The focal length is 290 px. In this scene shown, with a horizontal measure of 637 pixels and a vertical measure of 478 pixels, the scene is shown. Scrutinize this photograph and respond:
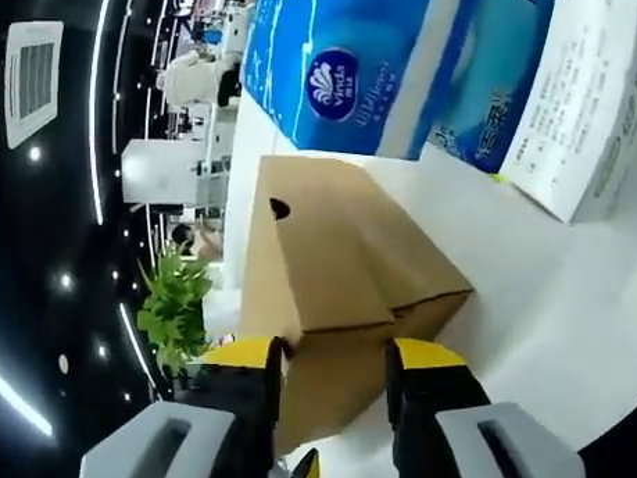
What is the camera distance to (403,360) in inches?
3.71

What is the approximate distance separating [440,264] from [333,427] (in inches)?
8.48

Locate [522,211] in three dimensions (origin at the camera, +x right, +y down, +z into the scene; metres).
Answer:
(0.104, -0.011, 0.122)

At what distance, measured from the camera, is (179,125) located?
483.5cm

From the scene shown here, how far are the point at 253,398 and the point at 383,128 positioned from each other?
86 mm

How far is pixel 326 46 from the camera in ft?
0.21

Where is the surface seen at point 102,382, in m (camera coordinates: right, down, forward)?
(-3.417, 2.406, 3.289)

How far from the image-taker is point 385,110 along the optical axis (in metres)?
0.08

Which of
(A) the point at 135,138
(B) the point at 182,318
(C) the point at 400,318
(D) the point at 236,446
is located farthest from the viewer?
(A) the point at 135,138

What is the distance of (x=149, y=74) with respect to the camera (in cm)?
404.7

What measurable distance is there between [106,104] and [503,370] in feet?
17.00

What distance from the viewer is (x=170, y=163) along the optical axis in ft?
15.77

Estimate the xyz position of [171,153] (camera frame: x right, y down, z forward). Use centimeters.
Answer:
(-273.1, -151.4, 474.8)

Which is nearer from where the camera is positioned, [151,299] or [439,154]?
[439,154]

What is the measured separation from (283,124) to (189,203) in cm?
577.4

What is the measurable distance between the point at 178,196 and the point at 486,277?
5762mm

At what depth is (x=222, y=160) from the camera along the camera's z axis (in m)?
3.08

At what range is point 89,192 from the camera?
10.770 feet

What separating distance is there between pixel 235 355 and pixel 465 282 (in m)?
0.13

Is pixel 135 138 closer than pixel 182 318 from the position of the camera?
No

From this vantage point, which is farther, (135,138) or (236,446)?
(135,138)

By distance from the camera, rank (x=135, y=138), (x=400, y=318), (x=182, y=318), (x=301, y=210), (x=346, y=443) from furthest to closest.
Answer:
(x=135, y=138)
(x=182, y=318)
(x=346, y=443)
(x=301, y=210)
(x=400, y=318)

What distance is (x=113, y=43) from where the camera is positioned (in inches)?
112.77
